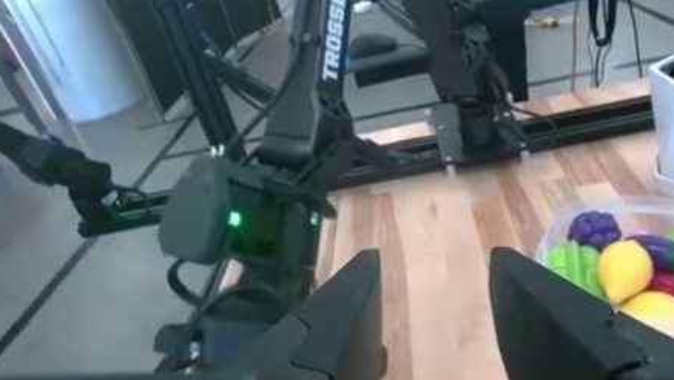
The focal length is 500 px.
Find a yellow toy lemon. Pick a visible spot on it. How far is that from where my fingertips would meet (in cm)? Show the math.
Where the fingertips would meet: pixel (437, 264), depth ~ 10.9 cm
Yellow toy lemon: pixel (625, 260), depth ~ 41.4 cm
Forward = object depth - fingertip depth = 41.4 - 10.9 = 30.5 cm
Right of the fingertips ~ 18.6 cm
Down from the fingertips ~ 4.9 cm
Straight-line distance = sqrt(forward**2 + right**2 + down**2) = sqrt(30.5**2 + 18.6**2 + 4.9**2) = 36.1 cm
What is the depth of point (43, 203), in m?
3.061
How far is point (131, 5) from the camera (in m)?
3.486
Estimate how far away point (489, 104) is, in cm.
68.8
